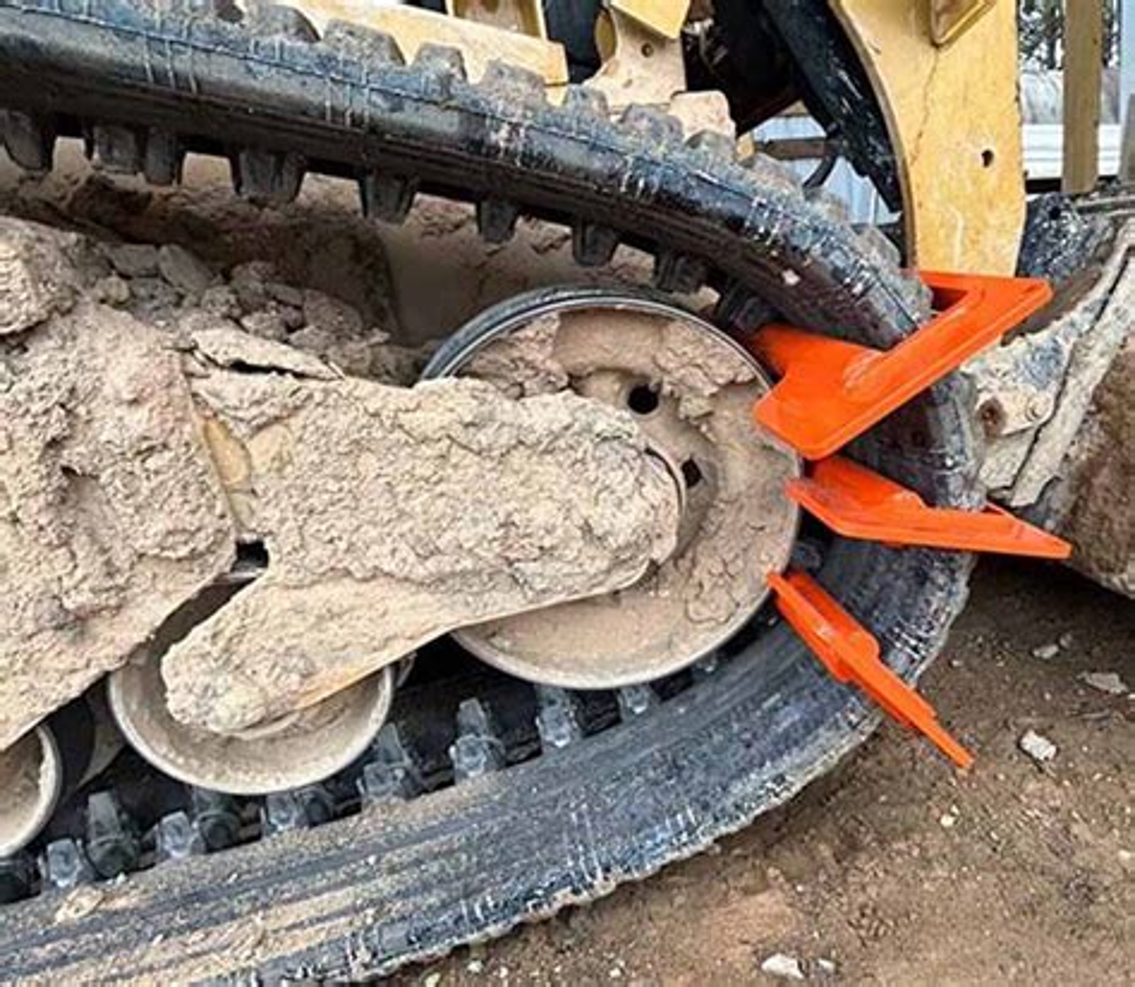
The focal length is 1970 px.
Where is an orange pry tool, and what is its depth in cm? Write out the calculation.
Pixel: (879, 377)
Opposite edges: (757, 420), (1047, 286)
Size in the image = √((1047 − 757)² + (420 − 286)²) = 319 px
True size ≈ 27.4 cm
Depth = focal length × true size / size in the image = 1970 × 27.4 / 319 = 169.2 cm
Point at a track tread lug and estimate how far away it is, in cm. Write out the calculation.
Pixel: (391, 770)
Opposite edges: (384, 803), (393, 724)
Size in the image = √((393 − 384)² + (803 − 724)²) = 80 px
True size ≈ 7.7 cm
Depth = focal length × true size / size in the image = 1970 × 7.7 / 80 = 189.6 cm
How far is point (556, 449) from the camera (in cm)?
176.4
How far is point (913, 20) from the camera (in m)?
1.932
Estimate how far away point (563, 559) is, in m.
1.793
